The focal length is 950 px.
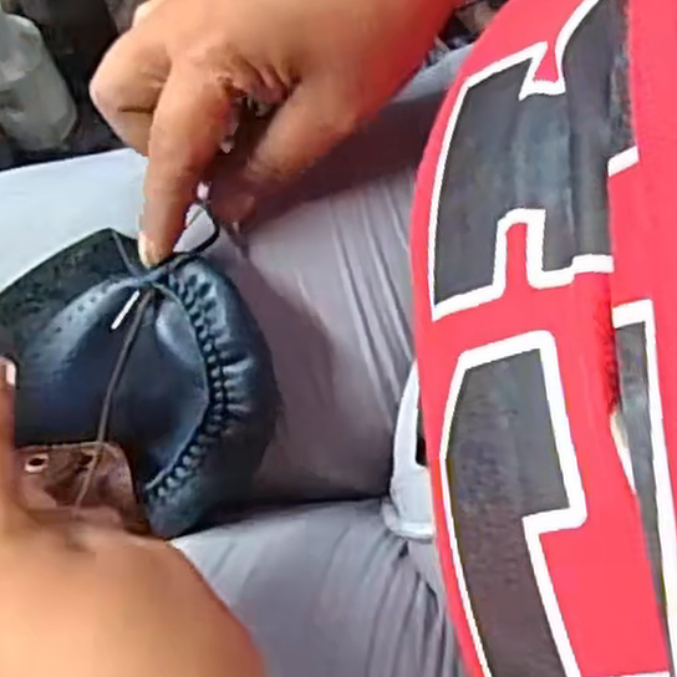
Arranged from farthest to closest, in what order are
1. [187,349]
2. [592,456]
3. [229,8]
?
[187,349]
[229,8]
[592,456]

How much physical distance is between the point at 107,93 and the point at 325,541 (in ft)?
0.551

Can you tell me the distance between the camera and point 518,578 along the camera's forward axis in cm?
21.3

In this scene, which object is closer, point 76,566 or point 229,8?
point 76,566

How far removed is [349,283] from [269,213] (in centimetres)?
3.7

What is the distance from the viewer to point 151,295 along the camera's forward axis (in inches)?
12.53

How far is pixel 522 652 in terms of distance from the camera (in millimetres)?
216

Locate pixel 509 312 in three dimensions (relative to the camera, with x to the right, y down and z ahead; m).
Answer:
(0.038, -0.006, 0.220)

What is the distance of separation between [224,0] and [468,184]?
0.310 feet

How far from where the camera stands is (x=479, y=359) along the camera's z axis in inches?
8.93

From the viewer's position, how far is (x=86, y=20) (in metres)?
0.746

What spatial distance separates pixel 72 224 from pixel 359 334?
0.359 ft

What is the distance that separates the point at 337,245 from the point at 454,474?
12.2cm

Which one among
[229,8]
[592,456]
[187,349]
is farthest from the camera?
[187,349]

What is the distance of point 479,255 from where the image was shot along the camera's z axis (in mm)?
231

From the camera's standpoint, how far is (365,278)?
1.099 feet

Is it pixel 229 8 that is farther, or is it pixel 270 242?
pixel 270 242

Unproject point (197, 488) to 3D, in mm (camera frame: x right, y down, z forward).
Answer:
(-49, 51, 331)

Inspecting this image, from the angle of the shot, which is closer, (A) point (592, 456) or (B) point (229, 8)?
(A) point (592, 456)

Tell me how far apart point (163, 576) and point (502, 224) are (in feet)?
0.370

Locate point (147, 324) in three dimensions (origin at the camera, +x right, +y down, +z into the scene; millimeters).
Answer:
(-66, -5, 322)

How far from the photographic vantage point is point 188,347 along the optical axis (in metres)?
0.319

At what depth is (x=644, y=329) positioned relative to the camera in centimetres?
17.6
